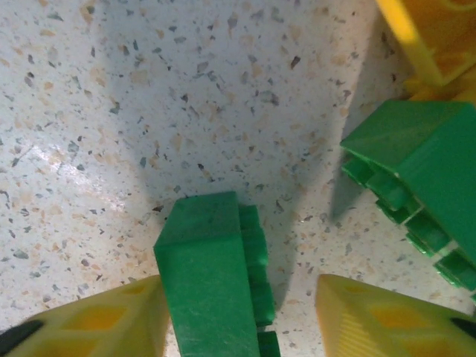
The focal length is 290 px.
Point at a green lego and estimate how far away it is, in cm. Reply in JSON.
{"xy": [210, 251], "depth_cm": 6.1}
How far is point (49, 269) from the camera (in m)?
0.097
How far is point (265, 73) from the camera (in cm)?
8.2
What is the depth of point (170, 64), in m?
0.081
